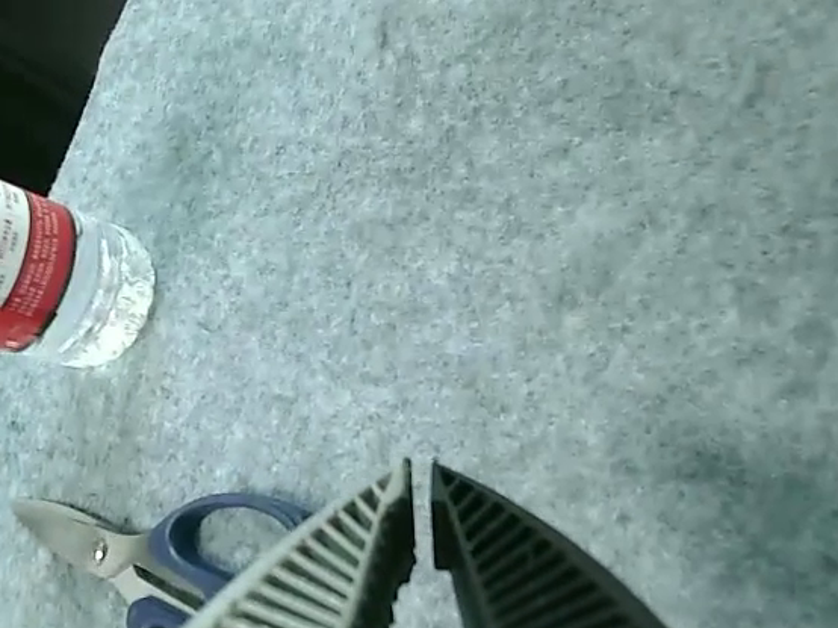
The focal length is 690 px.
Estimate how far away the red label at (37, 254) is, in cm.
23.5
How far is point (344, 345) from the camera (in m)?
0.196
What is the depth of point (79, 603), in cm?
24.6
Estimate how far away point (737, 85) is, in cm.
15.9
